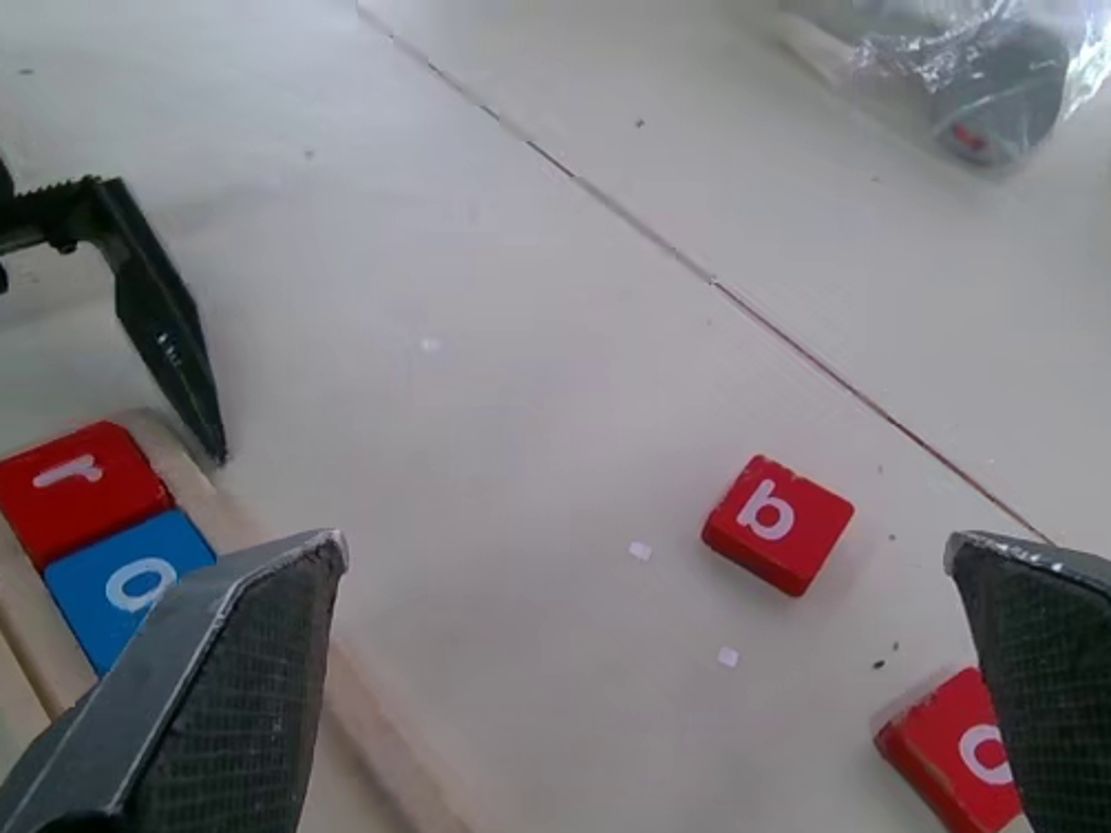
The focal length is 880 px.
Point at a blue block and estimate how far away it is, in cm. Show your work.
Position in the image: (107, 586)
Endpoints: (68, 624), (206, 544)
Size in the image = √((206 - 68)² + (624 - 544)²) = 160 px
Actual size ≈ 3.3 cm
Depth = focal length × actual size / size in the image = 880 × 3.3 / 160 = 18.1 cm
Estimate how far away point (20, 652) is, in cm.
18.0
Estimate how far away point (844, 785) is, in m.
0.189
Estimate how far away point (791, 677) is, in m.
0.205
